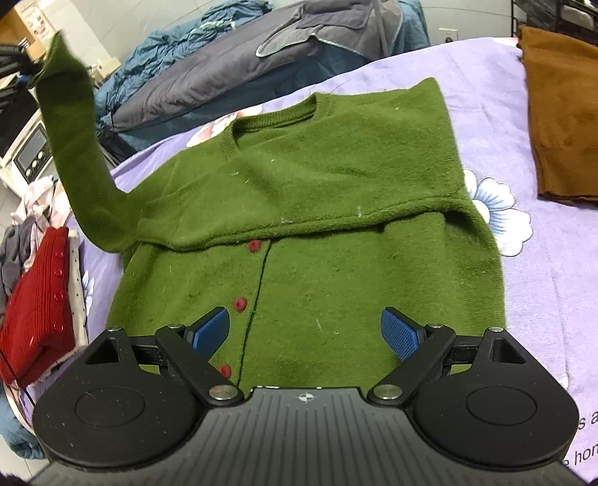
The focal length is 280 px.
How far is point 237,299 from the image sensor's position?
0.257 metres

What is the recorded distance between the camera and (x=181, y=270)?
299 millimetres

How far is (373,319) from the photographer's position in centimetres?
21.1

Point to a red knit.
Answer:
[37, 318]

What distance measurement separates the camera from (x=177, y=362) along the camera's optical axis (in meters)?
0.069

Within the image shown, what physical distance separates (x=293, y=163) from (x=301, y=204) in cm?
5.5

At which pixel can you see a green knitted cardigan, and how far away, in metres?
[318,209], 0.254 metres

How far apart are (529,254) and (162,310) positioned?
372mm

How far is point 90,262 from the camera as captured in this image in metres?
0.377

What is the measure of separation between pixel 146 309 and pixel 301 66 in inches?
25.45

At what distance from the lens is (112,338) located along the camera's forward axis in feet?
0.244

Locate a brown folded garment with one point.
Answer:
(561, 123)

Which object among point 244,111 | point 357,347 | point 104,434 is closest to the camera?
point 104,434

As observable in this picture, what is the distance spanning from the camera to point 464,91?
26.2cm

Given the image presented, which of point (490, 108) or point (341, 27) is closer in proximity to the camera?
point (490, 108)

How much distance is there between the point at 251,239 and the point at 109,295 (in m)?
0.246

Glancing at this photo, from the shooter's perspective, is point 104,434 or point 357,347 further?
point 357,347

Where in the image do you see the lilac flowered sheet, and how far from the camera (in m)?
[542, 284], 0.164 m

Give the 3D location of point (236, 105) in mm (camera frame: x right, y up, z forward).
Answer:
(-193, 411, 687)

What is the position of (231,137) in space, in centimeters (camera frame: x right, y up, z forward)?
(-10.2, 15.8, 35.0)

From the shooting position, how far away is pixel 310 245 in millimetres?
261
